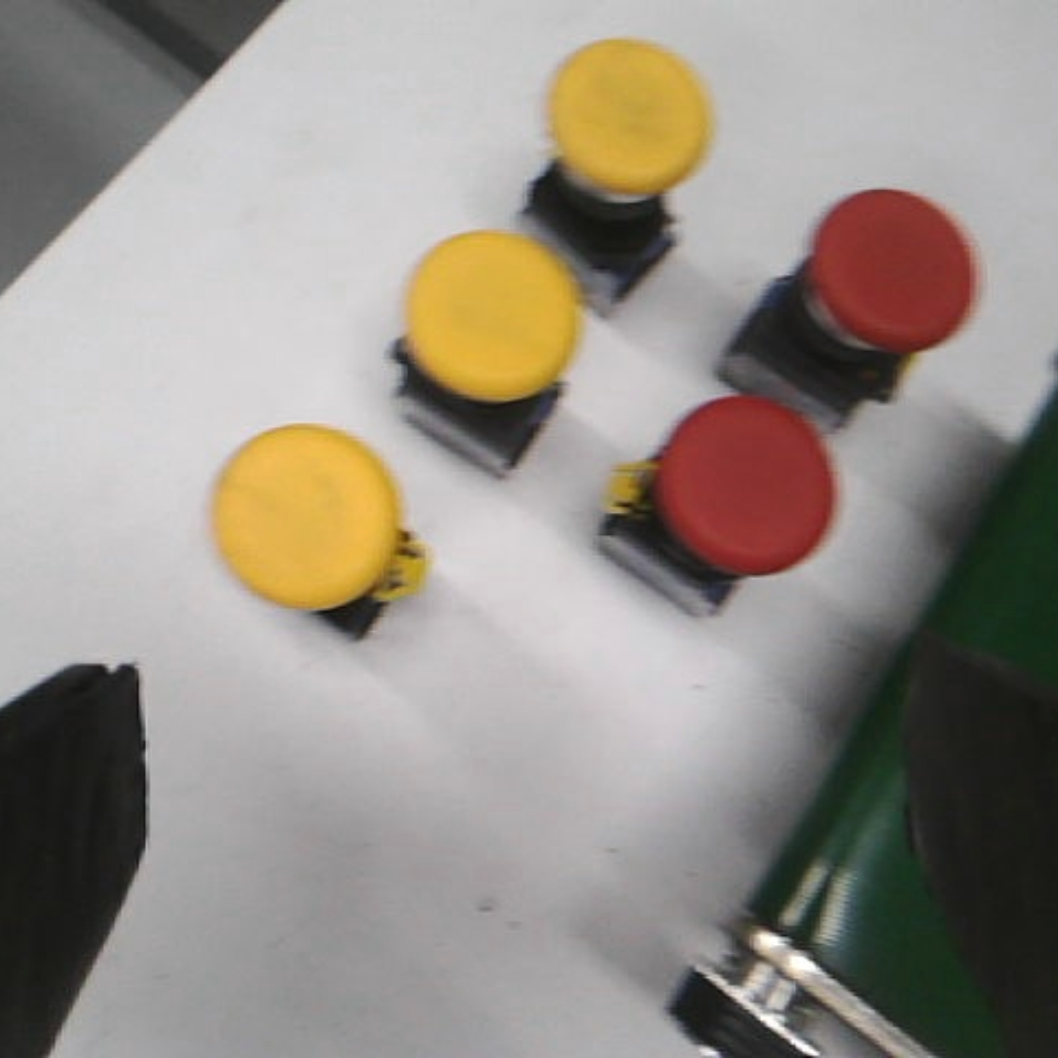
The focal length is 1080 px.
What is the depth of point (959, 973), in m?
0.21
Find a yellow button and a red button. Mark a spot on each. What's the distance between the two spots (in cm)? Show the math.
Yellow button: at (490, 303), depth ~ 22.8 cm
Red button: at (746, 483), depth ~ 22.3 cm
Difference in the image plane ~ 6.5 cm
Depth difference = 22.8 - 22.3 = 0.5 cm
Total distance = sqrt(difference in the image plane**2 + depth difference**2) = sqrt(6.5**2 + 0.5**2) = 6.5 cm
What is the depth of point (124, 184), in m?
0.30
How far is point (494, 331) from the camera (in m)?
0.23
